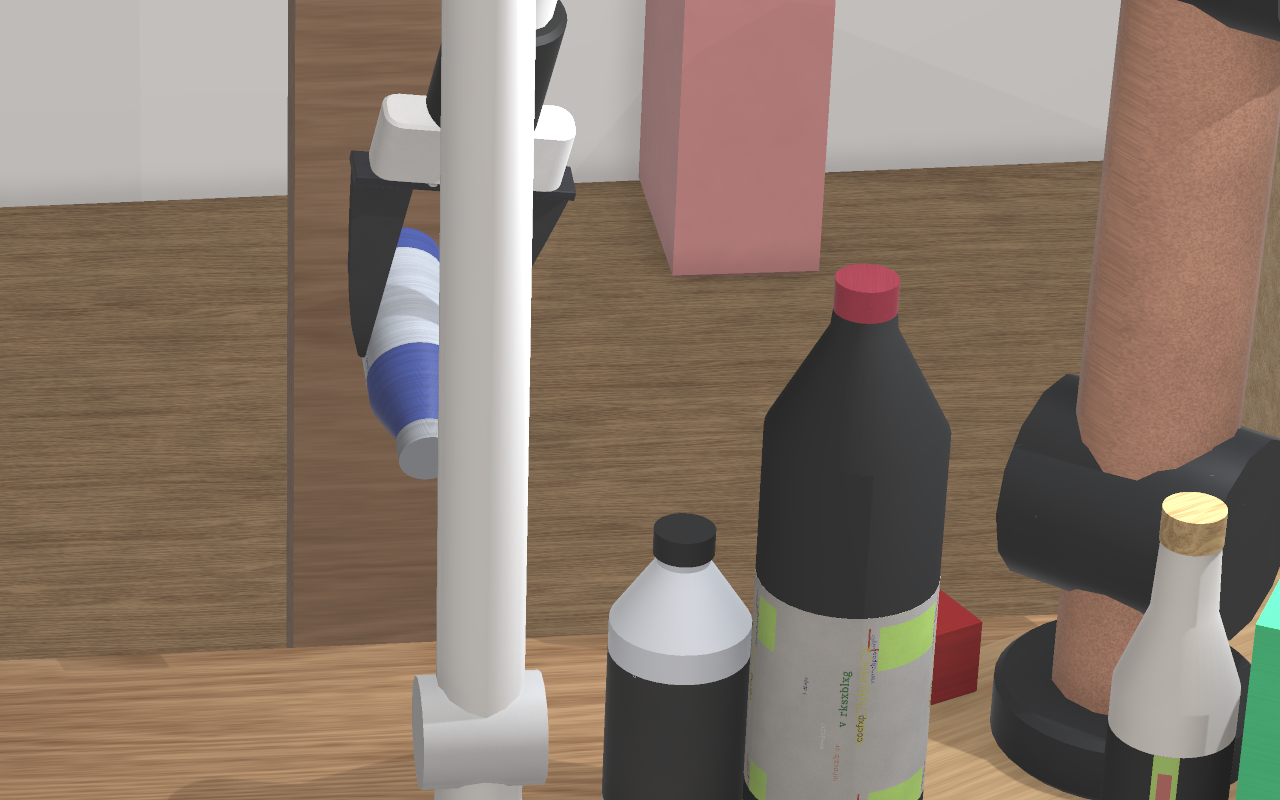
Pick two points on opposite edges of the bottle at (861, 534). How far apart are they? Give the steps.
Real size ≈ 8.6 cm
Edges: (758, 529), (942, 539)
Apparent size = √((942 - 758)² + (539 - 529)²) = 184 px
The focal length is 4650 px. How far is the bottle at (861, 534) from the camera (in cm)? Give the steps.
Depth = focal length × real size / apparent size = 4650 × 8.6 / 184 = 217.3 cm
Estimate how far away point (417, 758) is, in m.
2.106
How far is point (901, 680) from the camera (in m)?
2.198
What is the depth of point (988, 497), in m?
4.444
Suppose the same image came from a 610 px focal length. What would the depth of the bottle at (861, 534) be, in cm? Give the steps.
Depth = focal length × real size / apparent size = 610 × 8.6 / 184 = 28.5 cm
